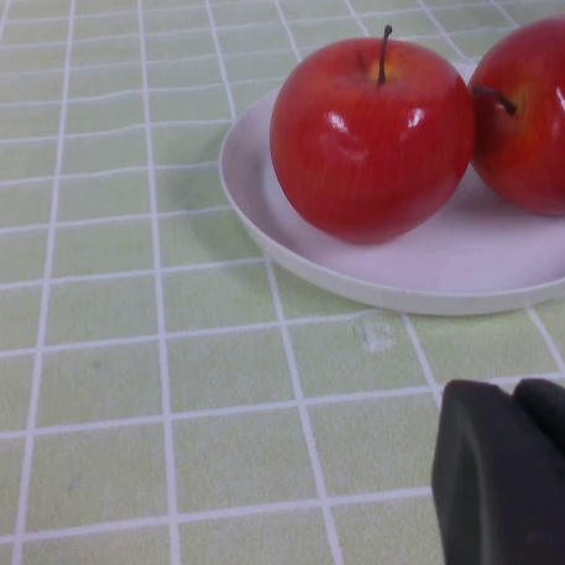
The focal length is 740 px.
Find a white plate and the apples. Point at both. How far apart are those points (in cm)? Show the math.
White plate: at (440, 280), depth: about 30.3 cm
Apples: at (372, 139), depth: about 27.6 cm
Offset across the image: about 6.2 cm
Depth offset = 30.3 - 27.6 = 2.7 cm
Distance = sqrt(offset across the image^2 + depth offset^2) = sqrt(6.2^2 + 2.7^2) = 6.8 cm
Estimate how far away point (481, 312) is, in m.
0.280
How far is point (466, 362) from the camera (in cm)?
27.1
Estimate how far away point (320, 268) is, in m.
0.285
